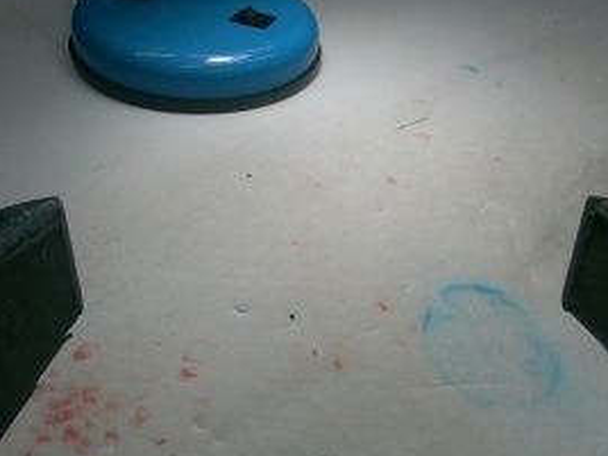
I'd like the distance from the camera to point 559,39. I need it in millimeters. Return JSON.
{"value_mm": 366}
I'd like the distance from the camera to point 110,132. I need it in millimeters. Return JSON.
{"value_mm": 230}
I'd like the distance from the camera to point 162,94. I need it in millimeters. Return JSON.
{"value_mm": 244}
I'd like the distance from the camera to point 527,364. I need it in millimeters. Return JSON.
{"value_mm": 161}
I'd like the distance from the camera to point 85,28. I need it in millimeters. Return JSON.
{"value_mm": 255}
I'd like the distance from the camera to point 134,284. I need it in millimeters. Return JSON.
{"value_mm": 169}
